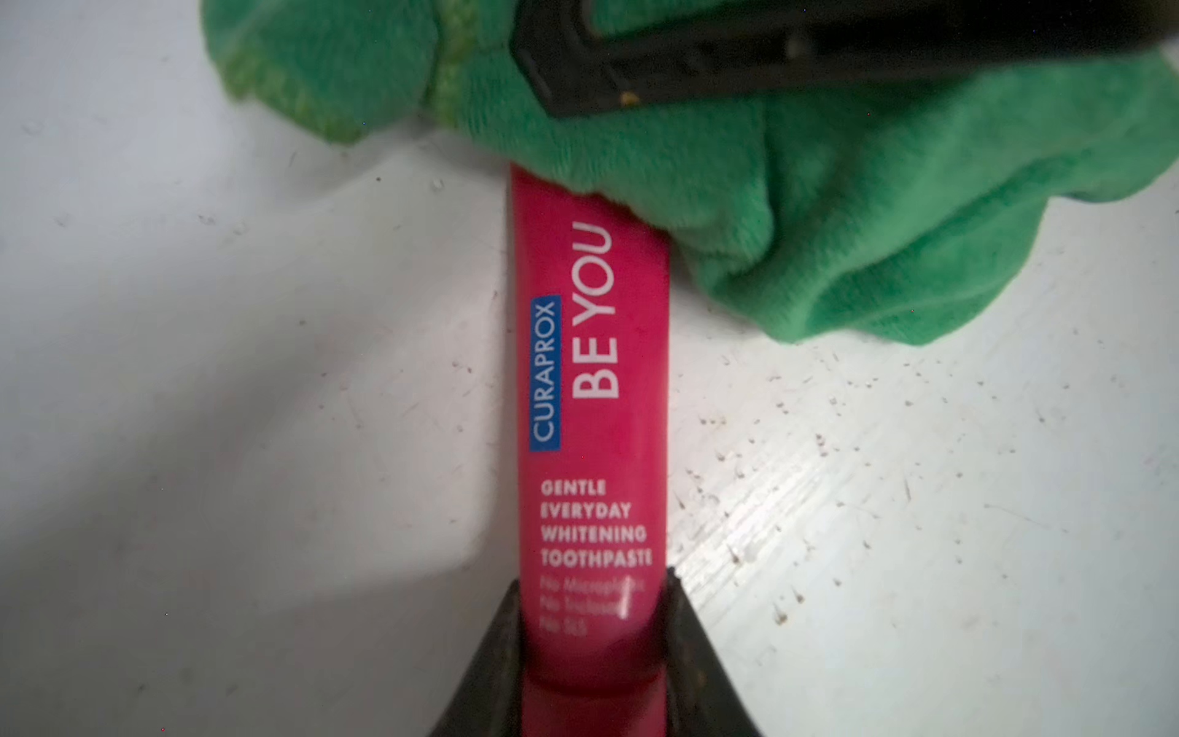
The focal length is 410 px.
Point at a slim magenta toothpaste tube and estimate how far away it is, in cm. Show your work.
Pixel: (593, 415)
Opposite edges: (517, 453), (668, 450)
Apparent size = √((668 - 517)² + (453 - 450)²) = 151 px
Real size ≈ 3.3 cm
Distance = focal length × real size / apparent size = 410 × 3.3 / 151 = 9.0 cm
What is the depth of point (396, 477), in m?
0.097
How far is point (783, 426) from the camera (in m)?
0.107
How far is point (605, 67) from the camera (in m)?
0.064
